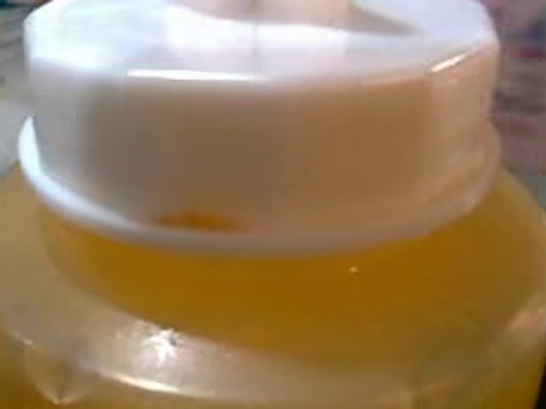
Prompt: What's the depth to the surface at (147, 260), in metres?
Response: 0.057

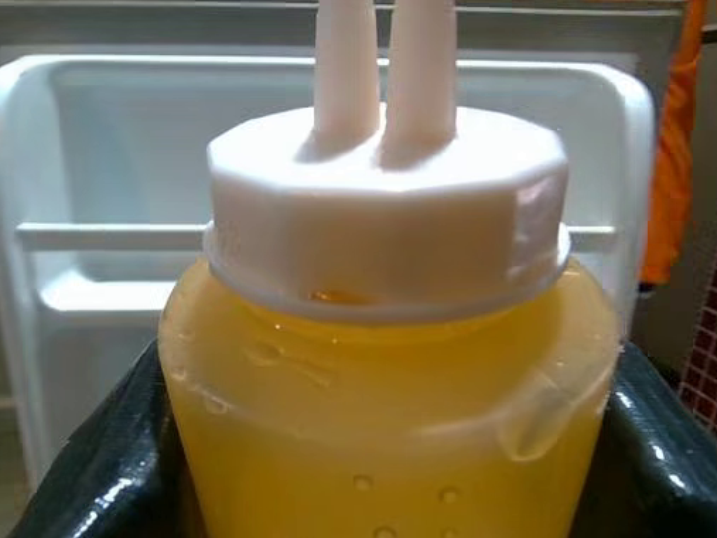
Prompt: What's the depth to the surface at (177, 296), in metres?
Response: 0.068

